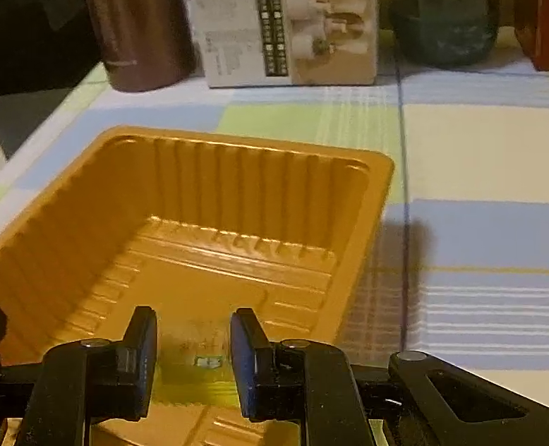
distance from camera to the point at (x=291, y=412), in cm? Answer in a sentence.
The point at (x=291, y=412) lies at roughly 9.6 cm from the camera.
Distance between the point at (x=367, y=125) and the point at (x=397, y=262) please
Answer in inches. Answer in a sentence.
The segment joining the point at (x=367, y=125) and the point at (x=397, y=262) has a length of 6.9 in.
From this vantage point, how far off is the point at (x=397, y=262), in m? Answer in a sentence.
The point at (x=397, y=262) has a depth from the camera of 0.340 m.
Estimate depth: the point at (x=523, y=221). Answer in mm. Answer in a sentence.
The z-distance from the camera to the point at (x=523, y=221) is 349 mm.
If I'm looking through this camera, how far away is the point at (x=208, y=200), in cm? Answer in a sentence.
The camera sees the point at (x=208, y=200) at a depth of 37.3 cm.
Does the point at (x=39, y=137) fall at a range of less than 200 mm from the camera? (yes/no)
No.
